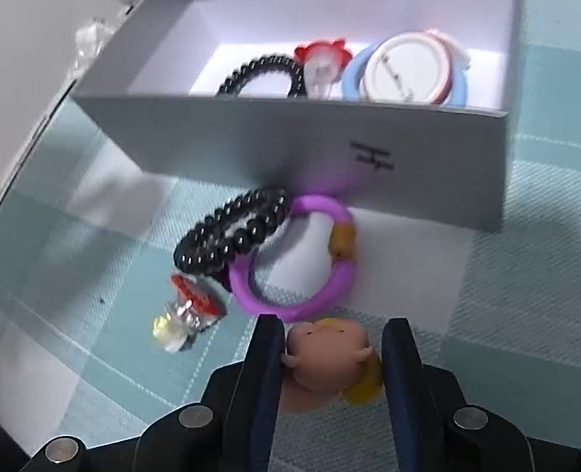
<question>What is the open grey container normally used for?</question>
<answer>Holding small items</answer>
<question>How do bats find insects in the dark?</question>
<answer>Many bats find insects by making calls and listening for the echoes.</answer>
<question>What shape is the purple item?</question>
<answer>A round ring</answer>
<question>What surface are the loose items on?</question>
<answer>A blue-green and whitish patterned surface</answer>
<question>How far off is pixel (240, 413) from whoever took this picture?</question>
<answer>Approx. 3.2 in</answer>
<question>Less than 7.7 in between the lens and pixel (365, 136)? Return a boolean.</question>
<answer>True</answer>
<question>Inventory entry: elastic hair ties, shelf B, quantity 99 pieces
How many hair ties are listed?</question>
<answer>99 pieces</answer>
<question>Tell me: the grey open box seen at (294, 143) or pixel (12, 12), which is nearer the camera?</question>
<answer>The grey open box seen at (294, 143)</answer>
